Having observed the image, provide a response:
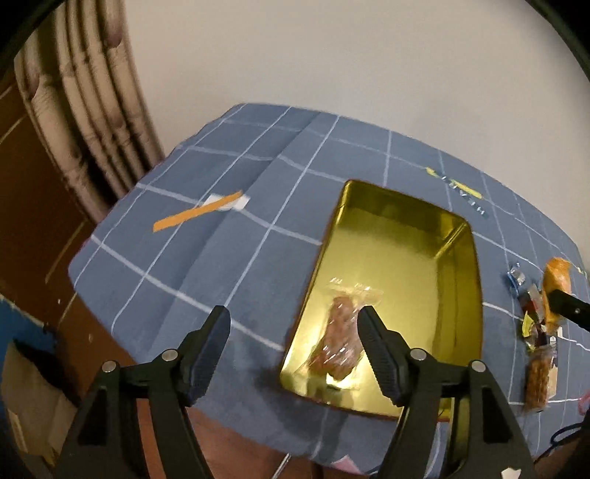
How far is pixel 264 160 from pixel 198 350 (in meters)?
0.340

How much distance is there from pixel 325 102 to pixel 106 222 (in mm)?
524

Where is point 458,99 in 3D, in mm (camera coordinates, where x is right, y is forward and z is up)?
(349, 306, 321)

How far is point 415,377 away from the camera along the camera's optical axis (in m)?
0.063

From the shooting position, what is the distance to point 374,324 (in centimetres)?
9.3

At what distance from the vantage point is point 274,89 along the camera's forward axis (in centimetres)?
47.0

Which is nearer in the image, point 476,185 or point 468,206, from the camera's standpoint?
point 468,206

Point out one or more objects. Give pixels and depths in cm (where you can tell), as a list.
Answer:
- pleated beige curtain (85, 122)
- plain pale wall (332, 66): 37.5 cm

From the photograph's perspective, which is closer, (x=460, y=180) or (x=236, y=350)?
(x=236, y=350)

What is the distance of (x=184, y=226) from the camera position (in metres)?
0.277

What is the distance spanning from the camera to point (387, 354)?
0.245 ft

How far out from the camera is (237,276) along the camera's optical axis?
23.1 cm

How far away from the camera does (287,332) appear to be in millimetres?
206

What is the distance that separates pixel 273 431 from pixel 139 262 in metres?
0.250

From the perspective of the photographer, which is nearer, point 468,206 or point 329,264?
point 329,264

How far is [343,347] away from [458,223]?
21.6 centimetres

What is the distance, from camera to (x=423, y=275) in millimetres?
241

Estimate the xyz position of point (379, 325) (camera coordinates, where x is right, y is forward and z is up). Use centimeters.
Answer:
(3.8, 9.2, -3.3)
